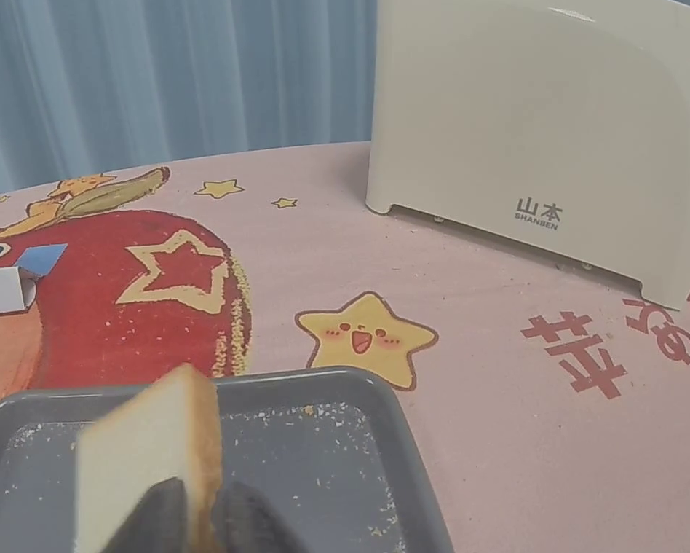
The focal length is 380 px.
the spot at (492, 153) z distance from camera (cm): 22.4
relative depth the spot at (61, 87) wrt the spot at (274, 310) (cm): 45.0
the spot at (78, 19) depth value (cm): 57.7
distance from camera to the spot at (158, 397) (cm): 9.1
